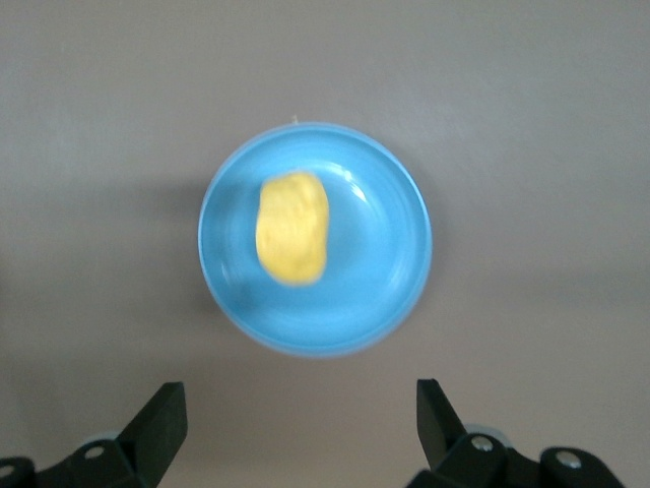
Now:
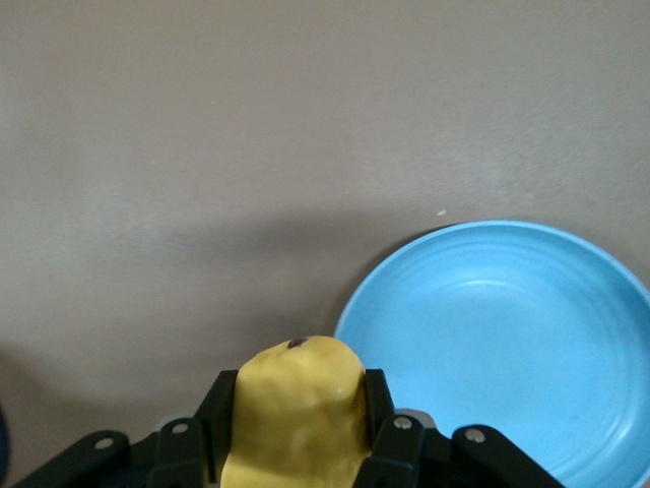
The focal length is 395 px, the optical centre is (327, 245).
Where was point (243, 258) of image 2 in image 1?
[140, 143]
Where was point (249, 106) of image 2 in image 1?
[152, 14]
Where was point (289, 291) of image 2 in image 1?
[177, 173]
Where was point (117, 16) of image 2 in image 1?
out of view
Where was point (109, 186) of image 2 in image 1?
[22, 66]
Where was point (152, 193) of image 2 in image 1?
[64, 78]
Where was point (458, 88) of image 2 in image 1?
[317, 27]
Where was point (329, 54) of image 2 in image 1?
out of view
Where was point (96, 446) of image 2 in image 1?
on the gripper
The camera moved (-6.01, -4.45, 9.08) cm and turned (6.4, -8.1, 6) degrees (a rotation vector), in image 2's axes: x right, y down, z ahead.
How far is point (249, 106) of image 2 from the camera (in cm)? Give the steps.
Same point in image 1: (152, 14)
Lens distortion: small
With the camera's turn undone = (152, 14) rotated by (-6.4, 8.1, -6) degrees = (204, 94)
Shift in x = 204 - 249 = -45 px
Pixels from centre = 204 - 327 = -123 px
Depth = (focal length · move right - pixels from centre · move ahead) / shift = (395 · (-6.01) - (-123) · 9.08) / (-45) = (-2373.95 - (-1116.84)) / (-45) = -1257.11 / (-45) = 27.9 cm
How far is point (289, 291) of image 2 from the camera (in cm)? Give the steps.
Same point in image 1: (177, 173)
Lens distortion: small
With the camera's turn undone = (177, 173) rotated by (-6.4, 8.1, -6) degrees = (235, 232)
Shift in y = 232 - 291 = -59 px
Pixels from centre = 232 - 245 = -13 px
Depth = (focal length · move down - pixels from centre · move ahead) / shift = (395 · (-4.45) - (-13) · 9.08) / (-59) = (-1757.75 - (-118.04)) / (-59) = -1639.71 / (-59) = 27.8 cm
